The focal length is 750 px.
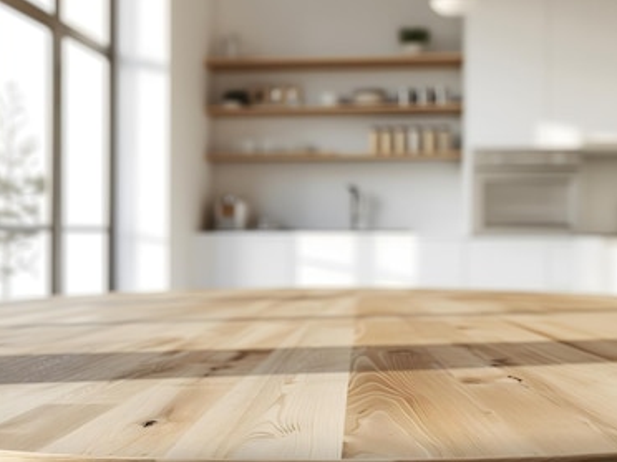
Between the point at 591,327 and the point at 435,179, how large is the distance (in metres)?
3.71

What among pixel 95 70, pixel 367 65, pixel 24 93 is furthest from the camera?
pixel 367 65

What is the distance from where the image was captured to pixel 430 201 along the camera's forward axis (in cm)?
488

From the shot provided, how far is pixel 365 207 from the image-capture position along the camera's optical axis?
16.1 feet

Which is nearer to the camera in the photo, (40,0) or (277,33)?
(40,0)

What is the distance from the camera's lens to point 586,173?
463 centimetres

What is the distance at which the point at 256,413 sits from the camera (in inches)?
25.4

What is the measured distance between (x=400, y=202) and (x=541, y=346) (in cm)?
392

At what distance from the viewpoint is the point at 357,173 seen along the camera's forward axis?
493 centimetres

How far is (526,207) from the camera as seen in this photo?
4.36 metres

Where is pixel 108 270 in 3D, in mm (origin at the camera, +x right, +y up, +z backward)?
(-1079, -214, -4108)

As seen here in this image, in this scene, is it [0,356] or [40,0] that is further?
[40,0]

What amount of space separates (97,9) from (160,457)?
3980 millimetres

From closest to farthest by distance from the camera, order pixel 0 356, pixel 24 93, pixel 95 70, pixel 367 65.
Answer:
pixel 0 356, pixel 24 93, pixel 95 70, pixel 367 65

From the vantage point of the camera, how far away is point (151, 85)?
413 cm

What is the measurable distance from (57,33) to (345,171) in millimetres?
2047

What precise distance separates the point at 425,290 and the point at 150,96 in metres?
2.63

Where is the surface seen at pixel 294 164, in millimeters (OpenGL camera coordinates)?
(-93, 440, -4984)

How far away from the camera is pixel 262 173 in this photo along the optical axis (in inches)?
197

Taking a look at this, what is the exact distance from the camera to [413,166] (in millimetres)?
4880

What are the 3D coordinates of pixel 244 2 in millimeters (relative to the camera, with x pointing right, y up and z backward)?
(-425, 1527, -4999)

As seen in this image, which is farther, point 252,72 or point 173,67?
point 252,72

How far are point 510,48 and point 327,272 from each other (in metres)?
1.64
